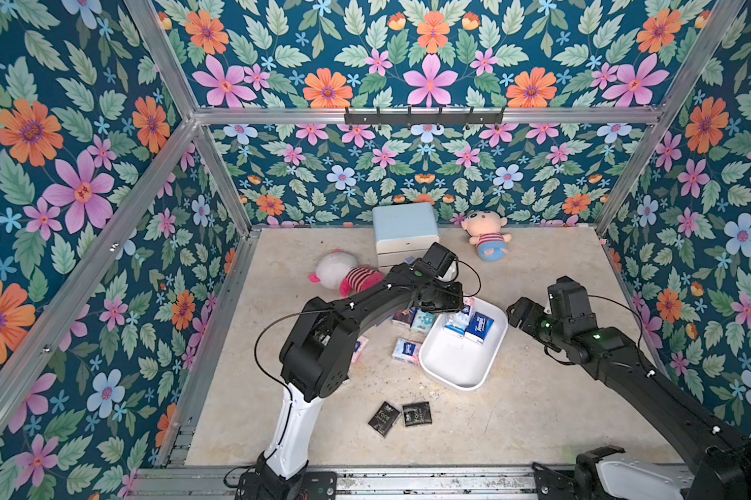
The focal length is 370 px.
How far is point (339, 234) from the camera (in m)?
1.221
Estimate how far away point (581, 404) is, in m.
0.873
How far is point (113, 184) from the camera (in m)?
0.725
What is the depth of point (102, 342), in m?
0.705
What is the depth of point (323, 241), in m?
1.187
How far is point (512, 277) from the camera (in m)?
1.110
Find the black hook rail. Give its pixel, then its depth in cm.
(378, 119), 93.9 cm
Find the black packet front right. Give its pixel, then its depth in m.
(415, 414), 0.833 m
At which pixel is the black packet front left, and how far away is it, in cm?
(386, 415), 83.0 cm
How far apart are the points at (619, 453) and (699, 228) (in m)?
0.553
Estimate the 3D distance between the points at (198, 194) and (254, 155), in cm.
18.5
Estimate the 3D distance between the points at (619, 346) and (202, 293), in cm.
101.1
